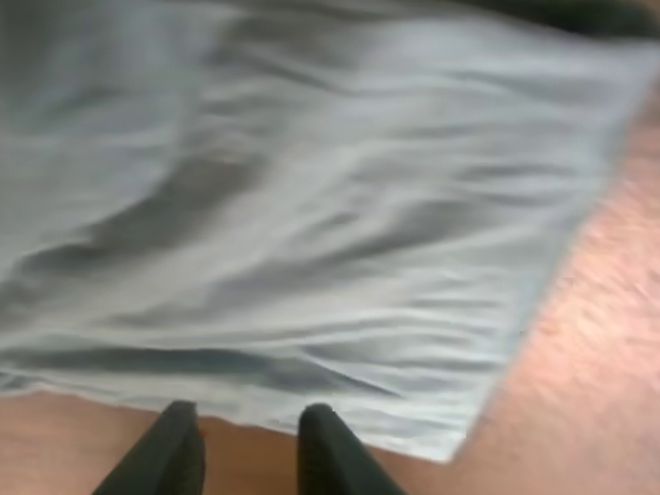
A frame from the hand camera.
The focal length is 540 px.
* **farther item, the point at 127,116 vs the point at 22,482:** the point at 22,482
* **sensor-to-point at 293,464 distance:** 27.1 centimetres
* **farther from viewpoint the point at 629,166 vs the point at 415,106:** the point at 629,166
* **the point at 109,218 depth estimate:** 17.4 centimetres
* **distance the point at 109,218 to the point at 22,482:** 22.5 centimetres
* **the point at 264,450 depth from viewpoint:** 26.8 centimetres
